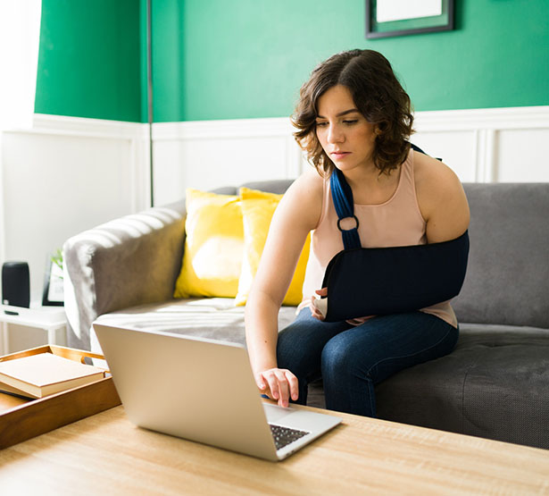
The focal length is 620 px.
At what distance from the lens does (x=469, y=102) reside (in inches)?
94.3

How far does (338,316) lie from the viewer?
1444 mm

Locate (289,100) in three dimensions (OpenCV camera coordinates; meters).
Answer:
(0.07, -0.65, 2.76)

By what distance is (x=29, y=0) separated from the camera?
2.53 meters

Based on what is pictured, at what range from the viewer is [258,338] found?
4.35 ft

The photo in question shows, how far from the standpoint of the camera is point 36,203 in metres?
2.70

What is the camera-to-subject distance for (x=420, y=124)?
2469 mm

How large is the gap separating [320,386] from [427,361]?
268 millimetres

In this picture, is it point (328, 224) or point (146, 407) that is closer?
point (146, 407)

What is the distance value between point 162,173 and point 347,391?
82.3 inches

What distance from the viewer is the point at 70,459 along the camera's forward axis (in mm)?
876

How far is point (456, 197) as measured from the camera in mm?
1474

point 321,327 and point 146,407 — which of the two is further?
point 321,327

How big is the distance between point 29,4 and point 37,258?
1051 mm

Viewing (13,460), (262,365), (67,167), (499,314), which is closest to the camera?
(13,460)

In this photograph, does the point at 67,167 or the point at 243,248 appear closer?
the point at 243,248

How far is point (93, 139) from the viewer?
116 inches

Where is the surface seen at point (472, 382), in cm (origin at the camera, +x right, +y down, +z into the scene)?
(44, 29, 137)

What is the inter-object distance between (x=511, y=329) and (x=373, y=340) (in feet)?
2.08

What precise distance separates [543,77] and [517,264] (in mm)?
796

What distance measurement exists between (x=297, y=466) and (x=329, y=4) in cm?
223

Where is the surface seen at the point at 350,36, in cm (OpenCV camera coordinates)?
(32, -88, 259)

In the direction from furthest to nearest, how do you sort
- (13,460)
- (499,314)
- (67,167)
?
(67,167), (499,314), (13,460)
